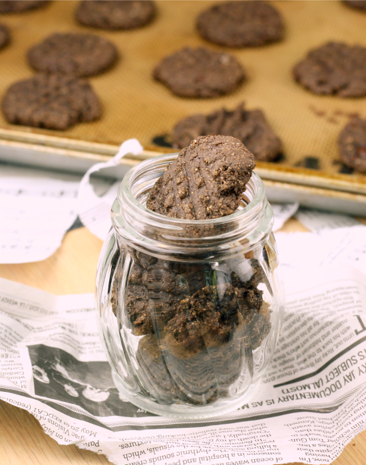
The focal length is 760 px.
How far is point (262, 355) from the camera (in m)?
0.328
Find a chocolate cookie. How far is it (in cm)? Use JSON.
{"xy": [231, 127], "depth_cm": 54.7}
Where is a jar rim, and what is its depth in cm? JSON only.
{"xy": [178, 221], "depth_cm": 28.0}
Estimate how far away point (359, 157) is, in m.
0.524
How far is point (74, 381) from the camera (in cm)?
34.5
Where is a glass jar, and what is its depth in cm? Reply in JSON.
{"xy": [187, 301], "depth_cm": 29.5}
